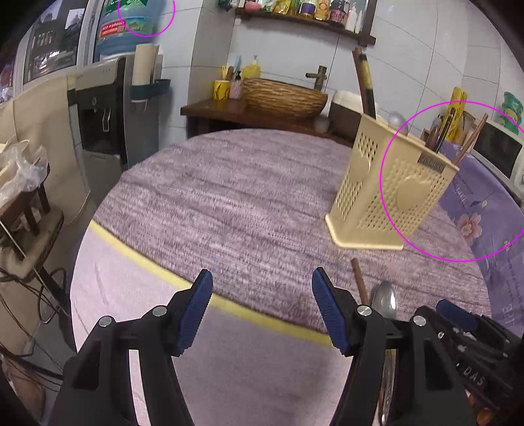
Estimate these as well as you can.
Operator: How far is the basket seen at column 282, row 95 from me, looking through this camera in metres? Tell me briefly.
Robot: Maybe 0.640m.
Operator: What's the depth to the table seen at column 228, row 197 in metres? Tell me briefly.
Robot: That's 0.275m.
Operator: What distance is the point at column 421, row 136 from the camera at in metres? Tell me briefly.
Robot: About 0.906m from the camera.
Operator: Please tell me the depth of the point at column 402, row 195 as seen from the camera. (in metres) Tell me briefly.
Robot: I'd say 0.184m.
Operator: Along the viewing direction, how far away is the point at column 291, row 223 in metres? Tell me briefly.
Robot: Looks like 0.258m.
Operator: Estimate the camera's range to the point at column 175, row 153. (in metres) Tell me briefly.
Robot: 0.351m from the camera.
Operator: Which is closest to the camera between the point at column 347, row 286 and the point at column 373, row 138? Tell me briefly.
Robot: It looks like the point at column 373, row 138 is nearer.
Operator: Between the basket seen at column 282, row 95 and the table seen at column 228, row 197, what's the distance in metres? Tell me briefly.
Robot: Close to 0.575m.
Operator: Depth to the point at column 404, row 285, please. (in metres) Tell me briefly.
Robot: The camera is 0.207m from the point at column 404, row 285.
